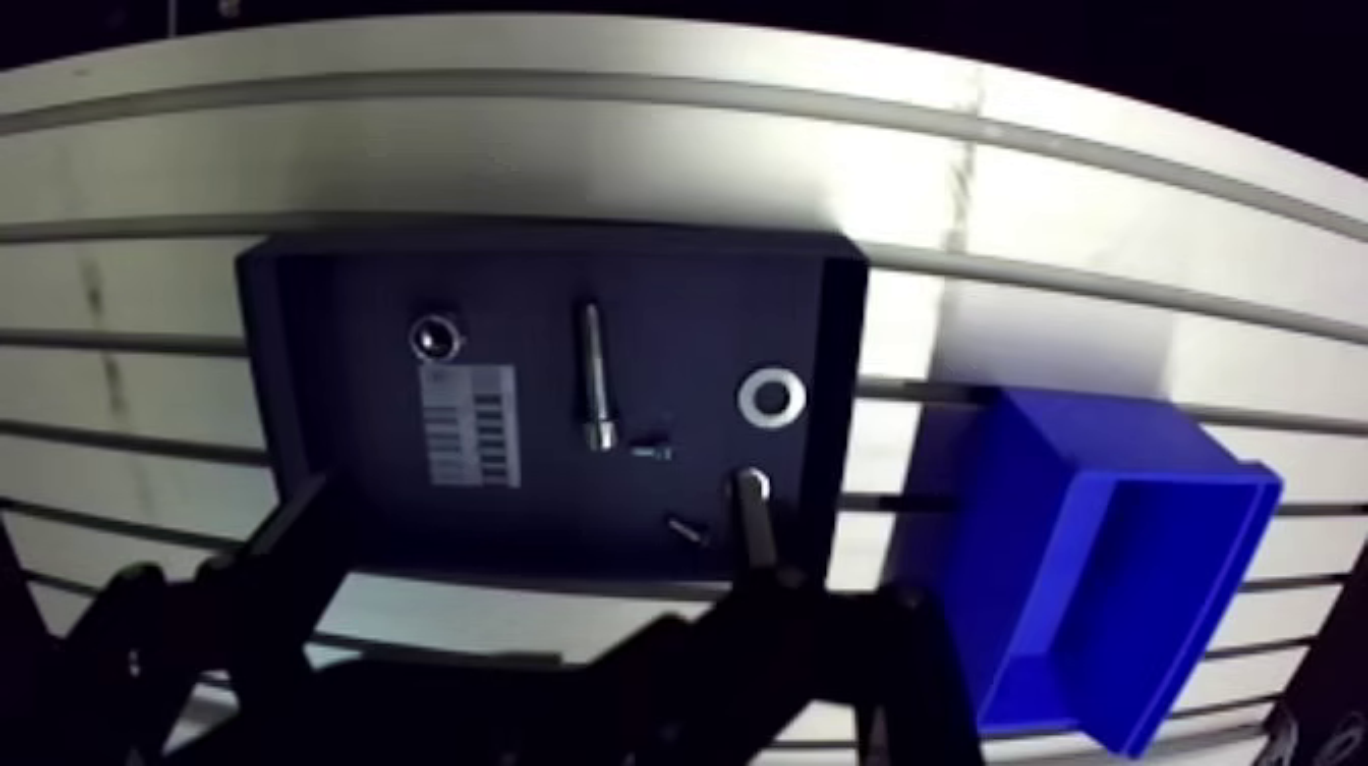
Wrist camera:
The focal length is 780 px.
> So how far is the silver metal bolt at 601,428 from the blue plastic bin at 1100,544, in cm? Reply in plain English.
approx 23.2 centimetres
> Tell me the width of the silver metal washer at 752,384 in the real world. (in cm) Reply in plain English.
2.4 centimetres wide.
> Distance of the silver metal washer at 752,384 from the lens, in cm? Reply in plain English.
I'd say 27.4 centimetres.
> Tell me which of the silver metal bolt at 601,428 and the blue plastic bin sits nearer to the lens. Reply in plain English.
The silver metal bolt sits closer.
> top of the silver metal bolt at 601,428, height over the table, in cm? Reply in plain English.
Its top is 2.1 centimetres up.
